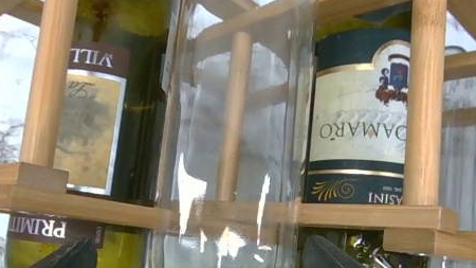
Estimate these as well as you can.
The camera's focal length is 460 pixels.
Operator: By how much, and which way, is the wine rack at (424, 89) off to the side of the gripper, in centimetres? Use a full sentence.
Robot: With respect to the gripper tips, the lateral displacement of the wine rack at (424, 89) is 8.6 cm right.
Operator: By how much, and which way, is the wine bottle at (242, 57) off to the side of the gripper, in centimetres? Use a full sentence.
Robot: With respect to the gripper tips, the lateral displacement of the wine bottle at (242, 57) is 1.6 cm right.
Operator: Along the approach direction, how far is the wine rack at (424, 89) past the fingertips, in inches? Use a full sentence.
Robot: Along the gripper's pointing direction, the wine rack at (424, 89) lies ahead of the fingertips by 2.4 in.
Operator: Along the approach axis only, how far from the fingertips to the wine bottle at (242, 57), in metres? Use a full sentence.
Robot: Looking down the gripper's axis, the fingertips are behind the wine bottle at (242, 57) by 0.081 m.
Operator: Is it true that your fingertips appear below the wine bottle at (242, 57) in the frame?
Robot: Yes.
